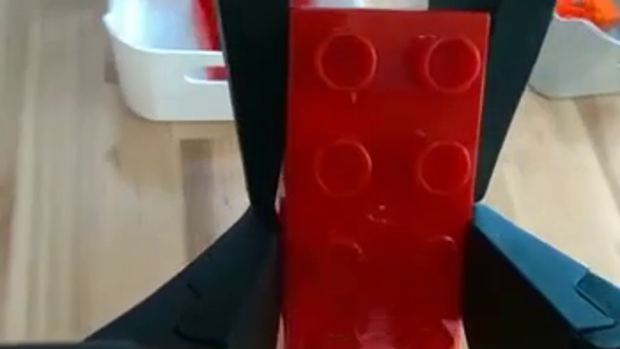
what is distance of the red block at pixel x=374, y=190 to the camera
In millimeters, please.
91 mm

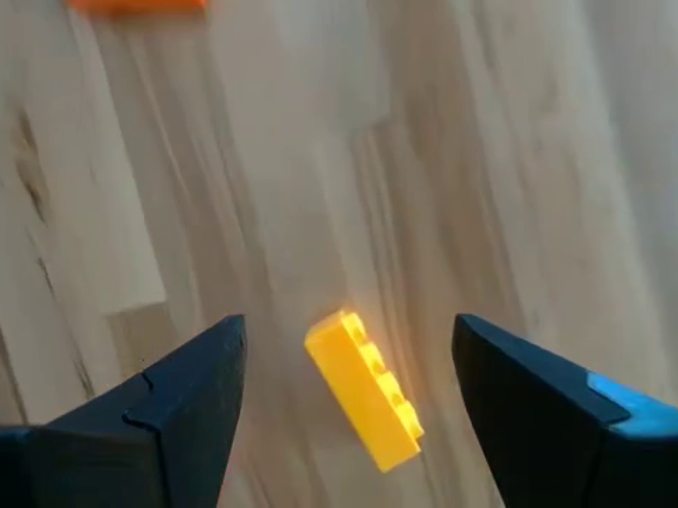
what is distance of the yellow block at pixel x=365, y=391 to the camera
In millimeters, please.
187 mm

